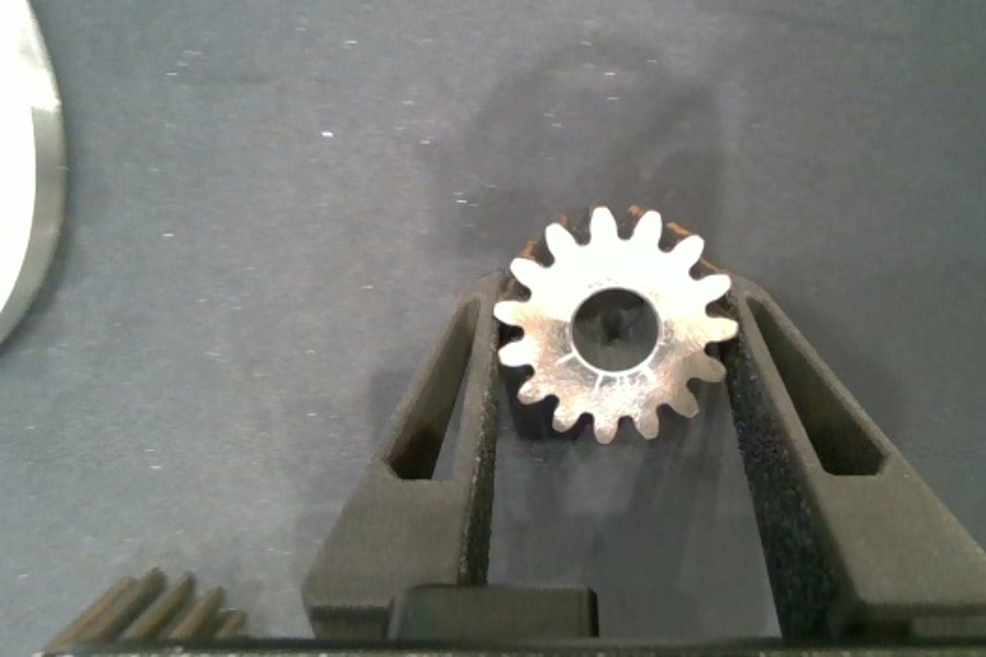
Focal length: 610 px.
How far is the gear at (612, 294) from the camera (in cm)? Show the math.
Physical size ≈ 3.7 cm
Edges: (602, 207), (627, 416)
Size in the image = √((627 - 602)² + (416 - 207)²) = 210 px
Depth = focal length · physical size / size in the image = 610 · 3.7 / 210 = 10.7 cm
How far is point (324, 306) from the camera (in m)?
0.133
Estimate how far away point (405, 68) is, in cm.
12.0
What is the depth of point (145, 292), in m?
0.134
